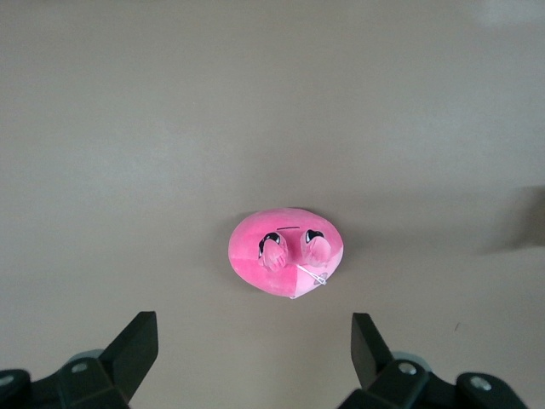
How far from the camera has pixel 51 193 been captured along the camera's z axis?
619mm

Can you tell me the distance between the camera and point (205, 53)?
60.2 cm

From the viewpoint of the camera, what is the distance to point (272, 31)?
60.0 centimetres

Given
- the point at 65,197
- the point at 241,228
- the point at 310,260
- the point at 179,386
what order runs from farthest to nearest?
the point at 179,386, the point at 65,197, the point at 241,228, the point at 310,260

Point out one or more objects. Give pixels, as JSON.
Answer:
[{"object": "pink toy", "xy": [287, 252]}]

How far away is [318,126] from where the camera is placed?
0.618 meters

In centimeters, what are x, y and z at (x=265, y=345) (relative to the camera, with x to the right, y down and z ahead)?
(-2.0, 27.3, 65.5)

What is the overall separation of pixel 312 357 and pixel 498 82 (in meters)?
0.640

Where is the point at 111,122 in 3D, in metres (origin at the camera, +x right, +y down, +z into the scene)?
(-0.303, -0.160, 0.609)

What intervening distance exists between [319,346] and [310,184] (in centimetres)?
32.4

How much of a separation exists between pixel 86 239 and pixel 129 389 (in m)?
0.589

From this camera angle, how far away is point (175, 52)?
600 mm

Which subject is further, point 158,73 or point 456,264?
point 456,264

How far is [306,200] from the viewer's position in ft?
2.067

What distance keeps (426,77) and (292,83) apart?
25.1 centimetres

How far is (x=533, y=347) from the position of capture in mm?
666

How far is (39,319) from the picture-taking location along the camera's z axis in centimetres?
64.1

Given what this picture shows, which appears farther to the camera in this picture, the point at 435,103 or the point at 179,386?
the point at 179,386
